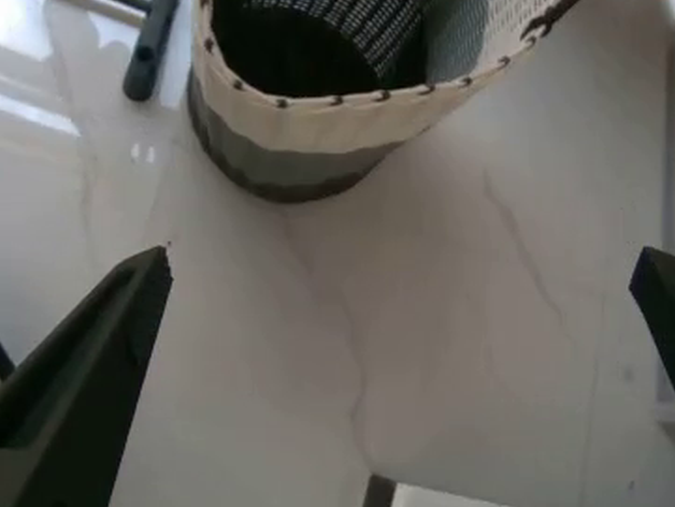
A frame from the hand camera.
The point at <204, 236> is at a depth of 85.9 cm.
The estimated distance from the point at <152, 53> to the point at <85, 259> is 30.0 cm.
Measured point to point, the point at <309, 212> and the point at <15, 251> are 39.9 cm apart.
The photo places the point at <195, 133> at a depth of 88.8 cm.
